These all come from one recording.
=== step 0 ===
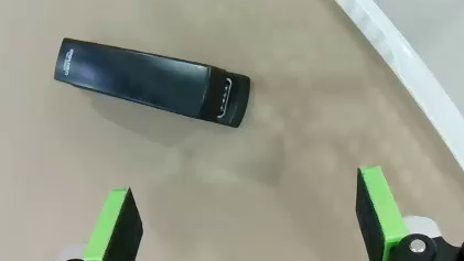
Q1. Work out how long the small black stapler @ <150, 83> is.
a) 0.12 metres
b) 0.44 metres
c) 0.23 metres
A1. a

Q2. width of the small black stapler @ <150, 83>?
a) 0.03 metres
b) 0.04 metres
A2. a

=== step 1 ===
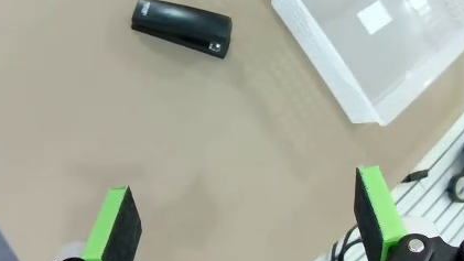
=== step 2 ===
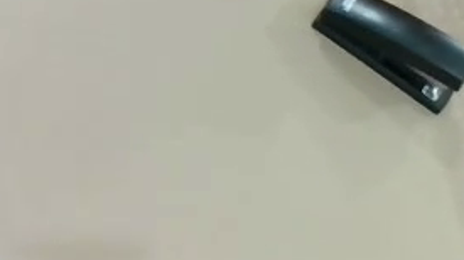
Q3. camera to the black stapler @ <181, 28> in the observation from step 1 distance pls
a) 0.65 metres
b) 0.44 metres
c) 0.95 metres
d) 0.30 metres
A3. b

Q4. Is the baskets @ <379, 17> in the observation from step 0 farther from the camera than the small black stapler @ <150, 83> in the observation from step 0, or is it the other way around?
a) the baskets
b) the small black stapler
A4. b

